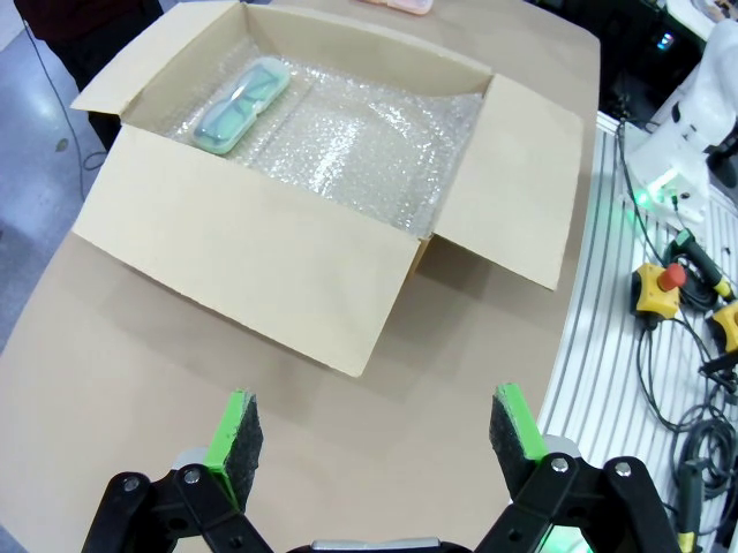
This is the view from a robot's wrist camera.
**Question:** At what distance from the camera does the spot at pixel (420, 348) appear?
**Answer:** 41.9 centimeters

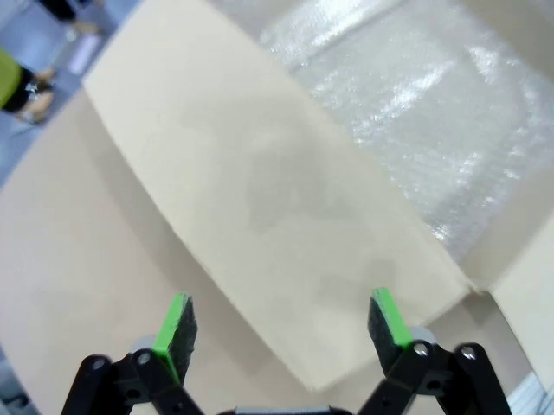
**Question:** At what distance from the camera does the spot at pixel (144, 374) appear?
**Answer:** 8.4 centimeters

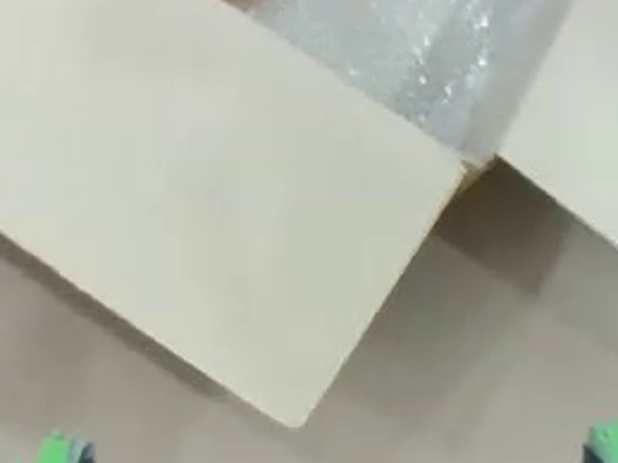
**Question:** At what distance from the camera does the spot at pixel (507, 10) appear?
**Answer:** 47.9 centimeters

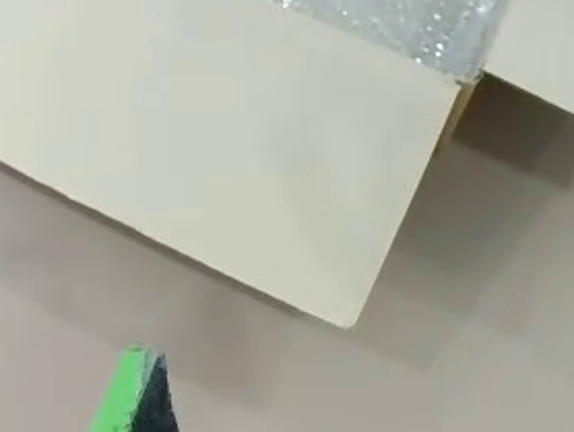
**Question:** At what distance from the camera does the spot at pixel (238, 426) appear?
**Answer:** 39.3 centimeters

